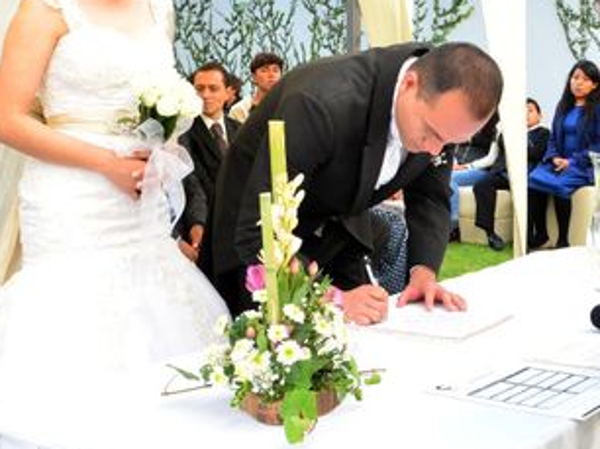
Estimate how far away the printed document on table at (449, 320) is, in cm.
264.5
